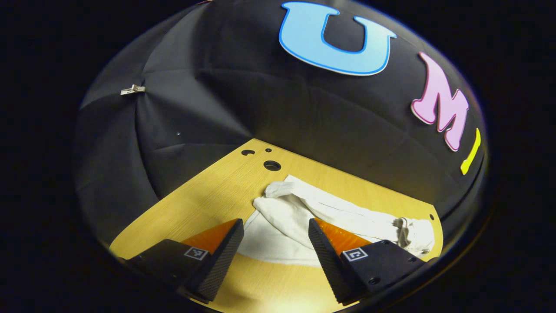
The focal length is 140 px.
Input: What is the Euclidean distance between point (311, 87) and point (388, 177)?
(1) 72.9 cm
(2) 46.5 cm
Output: 2
Input: What is the distance between the camera and point (166, 154)?
(1) 14.0 cm
(2) 24.8 cm
(3) 43.9 cm
Output: 3
Input: What's the depth of point (365, 108) in this frame?
(1) 7.2 cm
(2) 18.4 cm
(3) 29.4 cm
(4) 11.5 cm
Output: 3
Input: What's the spatial distance between point (265, 182) and the cuffs at (278, 191)?
(1) 12.8 cm
(2) 21.5 cm
(3) 7.6 cm
Output: 3
Input: What's the z-distance of point (311, 87) from the camera?
(1) 31.7 cm
(2) 85.9 cm
(3) 52.2 cm
Output: 1
Input: How far is the cuffs at (278, 191) from where the picture was taken?
(1) 13.8 cm
(2) 29.4 cm
Output: 2
Input: What is the depth value of point (171, 201)?
(1) 22.8 cm
(2) 15.1 cm
(3) 34.3 cm
Output: 1
Input: Need the farther of point (265, 182) and point (344, 180) from the camera.
(1) point (344, 180)
(2) point (265, 182)
Output: 1
